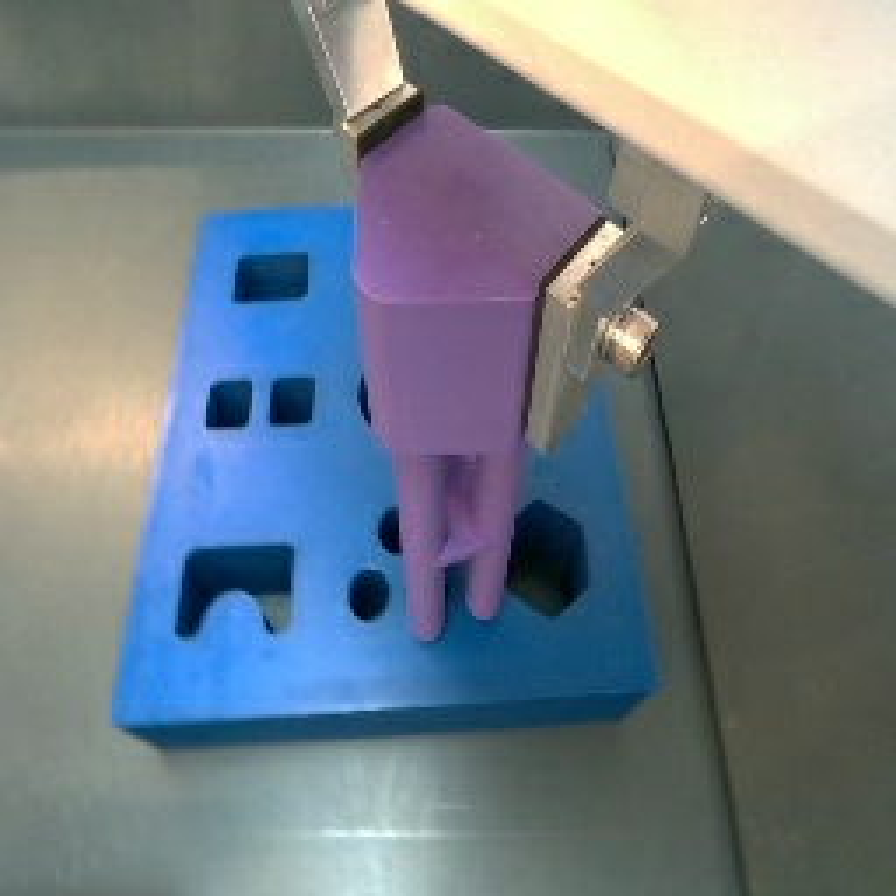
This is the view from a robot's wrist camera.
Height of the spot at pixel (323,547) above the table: 0.05 metres.
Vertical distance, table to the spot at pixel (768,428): 0.05 metres.
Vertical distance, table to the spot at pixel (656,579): 0.00 metres.
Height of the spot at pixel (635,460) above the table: 0.00 metres.
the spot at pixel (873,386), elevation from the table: 0.08 metres.
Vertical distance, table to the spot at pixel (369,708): 0.05 metres.
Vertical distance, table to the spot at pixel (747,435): 0.04 metres.
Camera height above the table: 0.28 metres.
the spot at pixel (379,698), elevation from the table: 0.05 metres.
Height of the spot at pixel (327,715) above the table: 0.04 metres.
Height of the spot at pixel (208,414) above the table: 0.05 metres.
